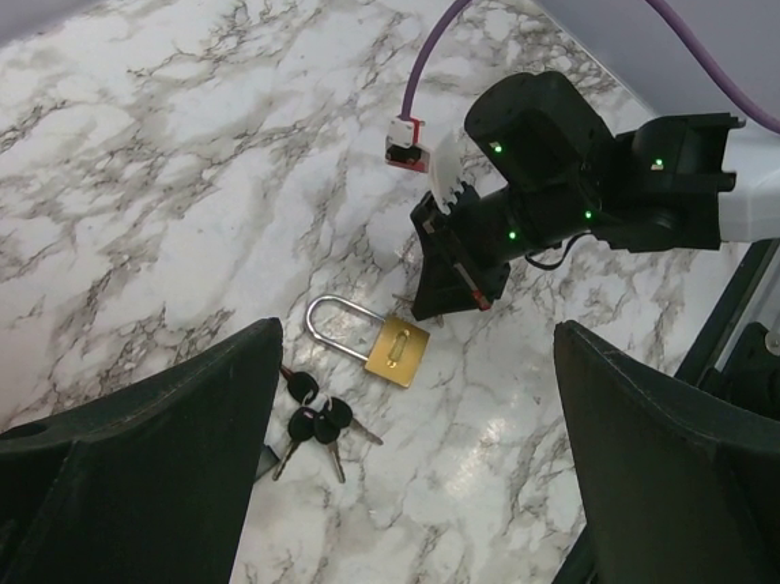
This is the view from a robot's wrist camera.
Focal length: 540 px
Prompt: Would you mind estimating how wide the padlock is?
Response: roughly 1.8 inches

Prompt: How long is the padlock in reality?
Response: roughly 4.5 inches

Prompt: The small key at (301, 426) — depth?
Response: roughly 17.6 inches

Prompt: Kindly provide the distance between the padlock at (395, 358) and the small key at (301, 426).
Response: roughly 3.9 inches

